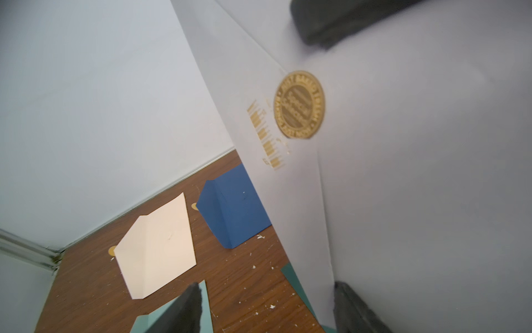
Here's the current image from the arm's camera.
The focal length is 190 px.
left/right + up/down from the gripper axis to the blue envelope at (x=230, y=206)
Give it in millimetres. left: 82 millimetres and down: 151 millimetres
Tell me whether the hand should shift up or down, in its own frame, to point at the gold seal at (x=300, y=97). up
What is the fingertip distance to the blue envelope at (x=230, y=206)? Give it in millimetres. 337 millimetres
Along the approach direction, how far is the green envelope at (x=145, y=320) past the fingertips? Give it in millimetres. 121 millimetres
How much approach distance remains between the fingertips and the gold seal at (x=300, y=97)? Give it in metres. 0.014 metres
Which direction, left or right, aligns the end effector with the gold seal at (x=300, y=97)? right
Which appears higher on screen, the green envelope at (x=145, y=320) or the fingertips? the fingertips
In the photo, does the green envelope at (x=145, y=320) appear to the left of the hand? yes
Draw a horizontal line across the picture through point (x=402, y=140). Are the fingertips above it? no
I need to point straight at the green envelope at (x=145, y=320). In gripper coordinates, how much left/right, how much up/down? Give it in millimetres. left: 207 millimetres and down: 253 millimetres
